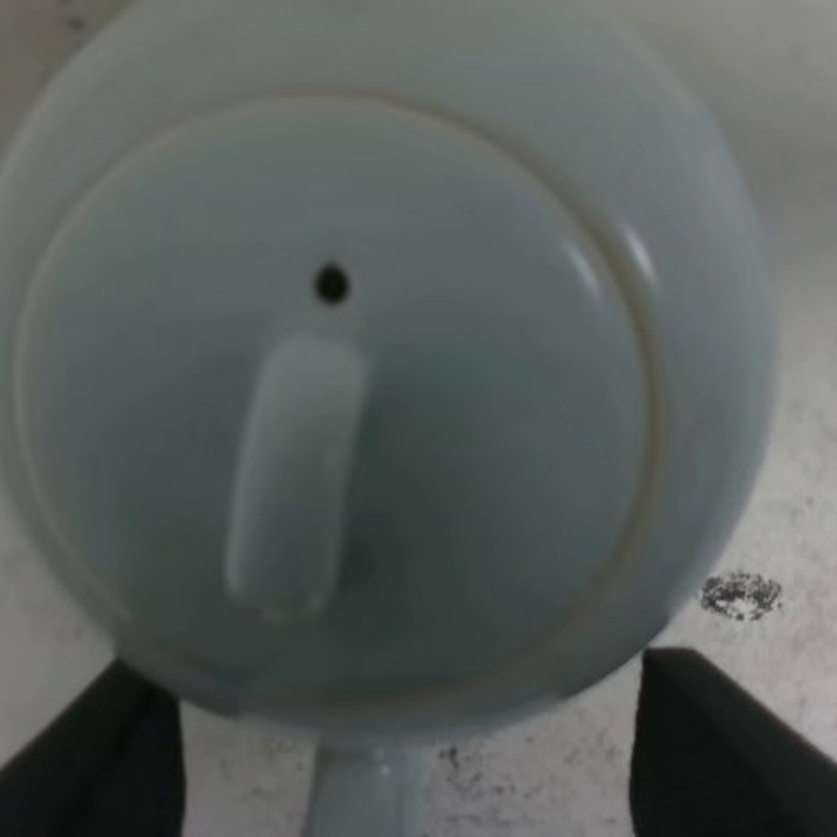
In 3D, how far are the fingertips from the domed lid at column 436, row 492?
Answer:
approximately 1.4 inches
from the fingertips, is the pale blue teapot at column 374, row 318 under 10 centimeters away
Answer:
yes
